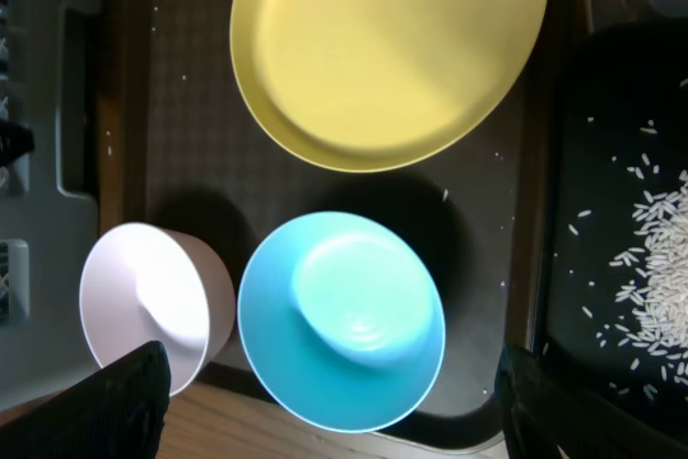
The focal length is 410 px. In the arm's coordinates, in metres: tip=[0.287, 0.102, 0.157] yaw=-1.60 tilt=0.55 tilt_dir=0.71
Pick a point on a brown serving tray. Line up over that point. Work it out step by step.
Brown serving tray: pixel (196, 176)
Where the gripper would land: (431, 281)
Offset right in the image ≈ -0.176 m
Offset up in the image ≈ 0.067 m
Image right, in the arm's axes = (cos(yaw), sin(yaw)) = (cos(-1.60), sin(-1.60)) = (-0.029, -1.000)
Image up, in the arm's axes = (-sin(yaw), cos(yaw)) = (1.000, -0.029)
Move = offset right × image right + offset up × image up = -0.176 × (-0.029, -1.000) + 0.067 × (1.000, -0.029) = (0.072, 0.174) m
New position = tip + move = (0.287, 0.102) + (0.072, 0.174) = (0.359, 0.276) m
Distance to move = √(0.072² + 0.174²) = 0.188 m
Lined up to begin with (within 0.02 m)? 0.188 ≥ 0.02, so no
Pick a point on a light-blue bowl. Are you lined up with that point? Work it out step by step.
Light-blue bowl: pixel (340, 318)
Where the gripper would land: (431, 281)
Offset right in the image ≈ -0.059 m
Offset up in the image ≈ -0.029 m
Image right, in the arm's axes = (cos(yaw), sin(yaw)) = (cos(-1.60), sin(-1.60)) = (-0.029, -1.000)
Image up, in the arm's axes = (-sin(yaw), cos(yaw)) = (1.000, -0.029)
Move = offset right × image right + offset up × image up = -0.059 × (-0.029, -1.000) + (-0.029) × (1.000, -0.029) = (-0.027, 0.060) m
New position = tip + move = (0.287, 0.102) + (-0.027, 0.060) = (0.260, 0.162) m
Distance to move = √((-0.027)² + 0.060²) = 0.066 m
Lined up (within 0.02 m)? 0.066 ≥ 0.02, so no
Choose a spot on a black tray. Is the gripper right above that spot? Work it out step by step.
Black tray: pixel (635, 61)
Where the gripper would land: (431, 281)
Offset right in the image ≈ 0.098 m
Offset up in the image ≈ 0.116 m
Image right, in the arm's axes = (cos(yaw), sin(yaw)) = (cos(-1.60), sin(-1.60)) = (-0.029, -1.000)
Image up, in the arm's axes = (-sin(yaw), cos(yaw)) = (1.000, -0.029)
Move = offset right × image right + offset up × image up = 0.098 × (-0.029, -1.000) + 0.116 × (1.000, -0.029) = (0.113, -0.101) m
New position = tip + move = (0.287, 0.102) + (0.113, -0.101) = (0.400, 0.001) m
Distance to move = √(0.113² + (-0.101)²) = 0.152 m
Lined up (within 0.02 m)? 0.152 ≥ 0.02, so no
